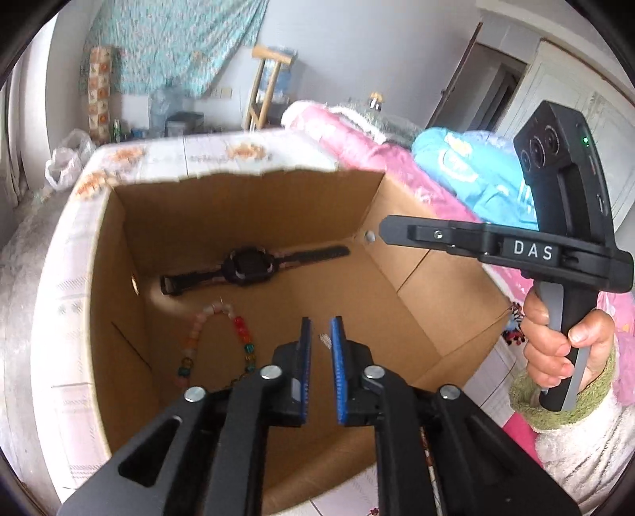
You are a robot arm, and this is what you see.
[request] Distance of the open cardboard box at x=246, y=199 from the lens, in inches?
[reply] Looks like 8.5 in.
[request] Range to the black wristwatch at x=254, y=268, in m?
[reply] Estimated at 0.248 m.
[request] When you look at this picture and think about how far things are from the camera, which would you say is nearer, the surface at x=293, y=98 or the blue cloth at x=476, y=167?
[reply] The blue cloth at x=476, y=167 is closer.
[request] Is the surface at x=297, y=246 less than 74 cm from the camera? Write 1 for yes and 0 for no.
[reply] 1
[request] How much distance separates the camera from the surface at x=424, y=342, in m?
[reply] 0.265 m, roughly.
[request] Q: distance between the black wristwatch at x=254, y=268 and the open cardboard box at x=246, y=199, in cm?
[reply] About 7.2 cm apart.
